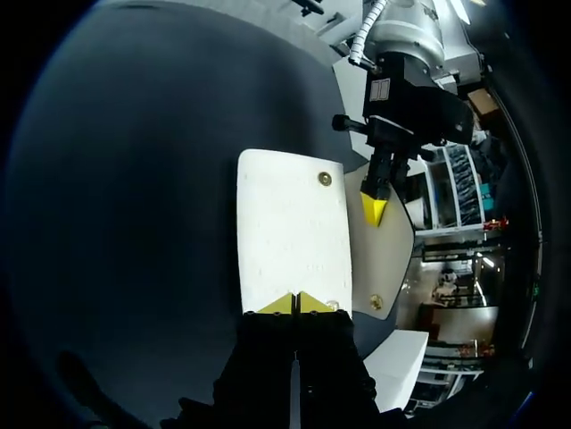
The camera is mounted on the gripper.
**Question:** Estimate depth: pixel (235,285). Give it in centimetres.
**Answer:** 20.9 centimetres from the camera.

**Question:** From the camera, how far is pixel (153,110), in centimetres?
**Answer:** The camera is 15.2 centimetres from pixel (153,110).

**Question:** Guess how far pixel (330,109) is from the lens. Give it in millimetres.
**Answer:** It's about 406 millimetres away.

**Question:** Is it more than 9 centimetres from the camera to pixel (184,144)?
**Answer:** yes

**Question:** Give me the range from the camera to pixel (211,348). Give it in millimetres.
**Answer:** Around 172 millimetres.

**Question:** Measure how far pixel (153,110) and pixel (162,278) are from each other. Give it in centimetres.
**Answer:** About 19.8 centimetres.

